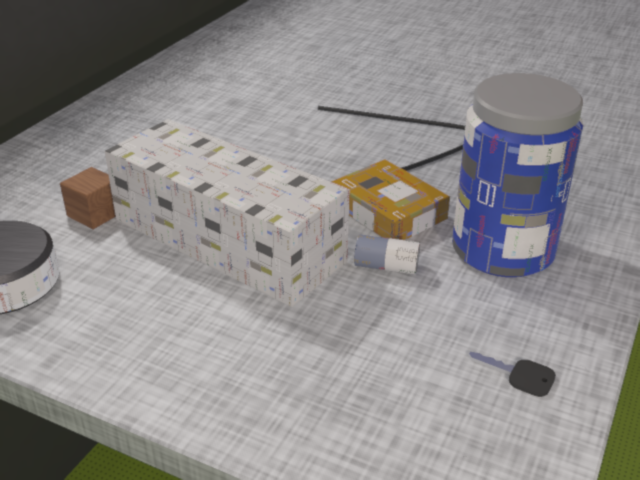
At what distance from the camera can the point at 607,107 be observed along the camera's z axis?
900mm

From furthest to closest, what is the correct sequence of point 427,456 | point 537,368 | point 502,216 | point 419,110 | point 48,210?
point 419,110 > point 48,210 > point 502,216 > point 537,368 > point 427,456

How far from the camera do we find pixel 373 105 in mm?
903

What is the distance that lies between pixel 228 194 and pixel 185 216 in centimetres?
5.1

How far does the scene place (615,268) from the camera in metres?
0.656

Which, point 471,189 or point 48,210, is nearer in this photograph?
point 471,189

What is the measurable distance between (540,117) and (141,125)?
1.510ft

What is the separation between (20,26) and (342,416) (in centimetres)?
63.7

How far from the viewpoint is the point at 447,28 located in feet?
3.608

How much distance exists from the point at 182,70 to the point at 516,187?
0.529 m

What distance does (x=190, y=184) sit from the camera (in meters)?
0.626

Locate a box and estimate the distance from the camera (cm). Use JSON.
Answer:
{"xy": [393, 200], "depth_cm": 69.4}

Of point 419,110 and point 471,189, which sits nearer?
point 471,189

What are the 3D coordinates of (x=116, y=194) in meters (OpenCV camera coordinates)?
(-0.176, -0.039, 0.692)

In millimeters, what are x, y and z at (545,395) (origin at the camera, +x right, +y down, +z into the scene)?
(152, 105, 540)

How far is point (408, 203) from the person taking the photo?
69.0 centimetres

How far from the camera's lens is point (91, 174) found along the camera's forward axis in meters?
0.708

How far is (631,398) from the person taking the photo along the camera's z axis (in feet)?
4.464

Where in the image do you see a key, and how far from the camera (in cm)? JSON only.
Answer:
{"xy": [522, 374], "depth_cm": 55.1}
